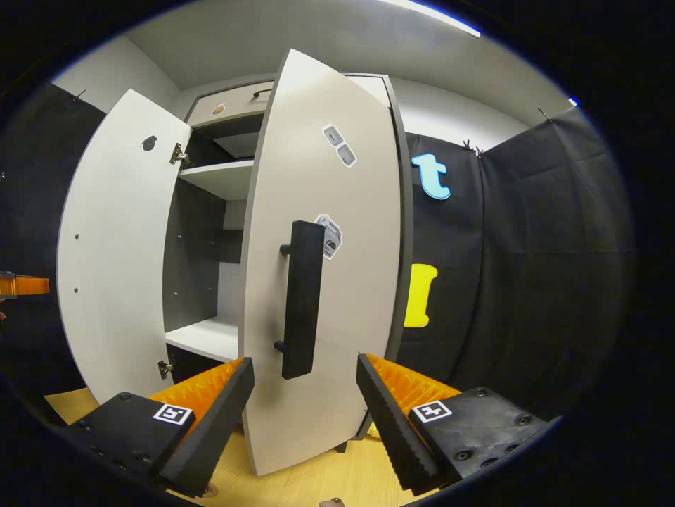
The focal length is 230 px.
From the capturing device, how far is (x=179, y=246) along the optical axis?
452 mm

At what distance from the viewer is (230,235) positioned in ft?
2.10

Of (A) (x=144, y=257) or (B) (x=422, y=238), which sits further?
(B) (x=422, y=238)

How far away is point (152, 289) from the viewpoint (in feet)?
1.18

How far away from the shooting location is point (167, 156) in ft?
1.18

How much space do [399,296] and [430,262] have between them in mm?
703

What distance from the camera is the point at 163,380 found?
346 mm

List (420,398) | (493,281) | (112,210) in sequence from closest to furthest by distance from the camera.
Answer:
(420,398), (112,210), (493,281)

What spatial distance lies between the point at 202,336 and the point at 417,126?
1565 millimetres

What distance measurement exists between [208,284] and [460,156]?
140.5 centimetres

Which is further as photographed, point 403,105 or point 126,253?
point 403,105

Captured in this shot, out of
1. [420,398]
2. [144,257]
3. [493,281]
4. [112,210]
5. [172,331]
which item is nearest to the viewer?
[420,398]

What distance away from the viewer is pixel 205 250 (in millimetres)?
563

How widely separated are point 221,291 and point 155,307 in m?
0.27

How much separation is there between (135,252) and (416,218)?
1.05m

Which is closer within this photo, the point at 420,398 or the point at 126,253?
the point at 420,398

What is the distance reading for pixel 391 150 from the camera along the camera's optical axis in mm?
376

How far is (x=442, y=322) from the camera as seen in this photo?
3.199ft

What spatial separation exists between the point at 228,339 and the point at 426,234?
0.93 metres

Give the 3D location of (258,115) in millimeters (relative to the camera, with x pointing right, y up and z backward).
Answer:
(-173, 381, -424)

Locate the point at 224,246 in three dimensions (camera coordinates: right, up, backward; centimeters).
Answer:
(-35.1, 2.8, -63.9)

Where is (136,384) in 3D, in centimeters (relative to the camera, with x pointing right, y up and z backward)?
(-42.4, -33.5, -25.7)

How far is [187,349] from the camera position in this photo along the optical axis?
0.37 meters
